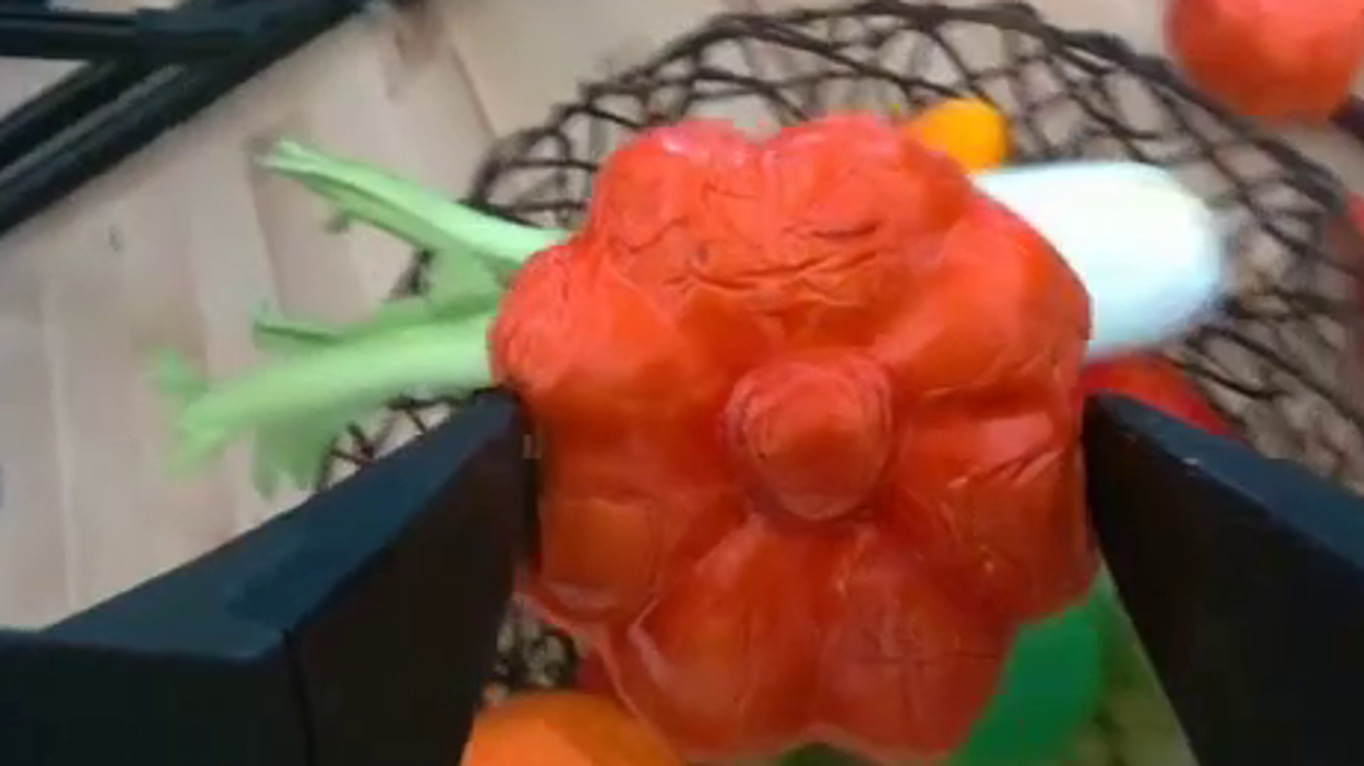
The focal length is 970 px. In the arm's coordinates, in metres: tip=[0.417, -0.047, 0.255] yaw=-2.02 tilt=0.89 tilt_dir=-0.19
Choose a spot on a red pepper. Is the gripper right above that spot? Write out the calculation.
Red pepper: pixel (806, 436)
Going straight down, the gripper lands at: (820, 426)
Error right in the image ≈ 0.002 m
Error up in the image ≈ -0.006 m
Image right, in the arm's axes = (cos(yaw), sin(yaw)) = (cos(-2.02), sin(-2.02)) = (-0.434, -0.901)
Image up, in the arm's axes = (-sin(yaw), cos(yaw)) = (0.901, -0.434)
Move = error right × image right + error up × image up = 0.002 × (-0.434, -0.901) + (-0.006) × (0.901, -0.434) = (-0.006, 0.001) m
New position = tip + move = (0.417, -0.047) + (-0.006, 0.001) = (0.411, -0.046) m
Length of the move = √((-0.006)² + 0.001²) = 0.006 m
Lined up (within 0.02 m)? 0.006 < 0.02, so yes
